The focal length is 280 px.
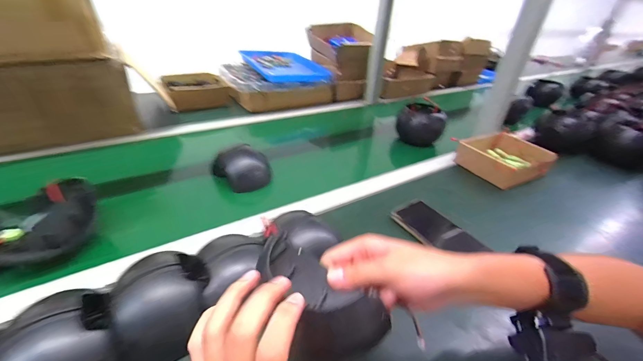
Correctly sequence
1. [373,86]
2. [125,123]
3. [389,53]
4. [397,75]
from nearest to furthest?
[125,123]
[373,86]
[397,75]
[389,53]

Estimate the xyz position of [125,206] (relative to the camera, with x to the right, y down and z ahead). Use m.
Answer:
(-0.519, 0.068, 0.733)

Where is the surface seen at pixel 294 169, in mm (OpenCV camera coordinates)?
(-114, -46, 1192)

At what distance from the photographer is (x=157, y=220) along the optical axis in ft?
2.588

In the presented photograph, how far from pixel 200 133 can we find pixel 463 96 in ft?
3.950

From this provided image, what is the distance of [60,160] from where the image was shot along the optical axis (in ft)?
2.306

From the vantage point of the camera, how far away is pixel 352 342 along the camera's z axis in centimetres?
21.9

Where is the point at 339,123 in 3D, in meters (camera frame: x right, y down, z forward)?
(0.072, -0.229, 1.118)

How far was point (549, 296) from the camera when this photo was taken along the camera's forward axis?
23.7cm

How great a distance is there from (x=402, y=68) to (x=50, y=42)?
1173 millimetres

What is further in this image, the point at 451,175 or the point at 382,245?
the point at 451,175

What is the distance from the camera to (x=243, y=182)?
21.35 inches

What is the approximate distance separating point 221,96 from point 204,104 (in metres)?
0.055

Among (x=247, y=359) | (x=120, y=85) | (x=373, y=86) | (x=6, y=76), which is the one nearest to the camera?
(x=247, y=359)

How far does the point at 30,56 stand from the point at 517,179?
1.032 meters

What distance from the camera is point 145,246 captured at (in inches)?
30.10

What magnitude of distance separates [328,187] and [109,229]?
78.9 centimetres

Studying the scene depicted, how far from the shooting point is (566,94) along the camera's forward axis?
121.1 centimetres

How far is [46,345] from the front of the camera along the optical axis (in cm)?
25.2

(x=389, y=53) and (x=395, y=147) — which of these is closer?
(x=395, y=147)

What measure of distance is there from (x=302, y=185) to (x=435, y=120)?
660 millimetres

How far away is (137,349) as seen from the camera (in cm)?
27.6

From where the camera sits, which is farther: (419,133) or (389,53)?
(389,53)
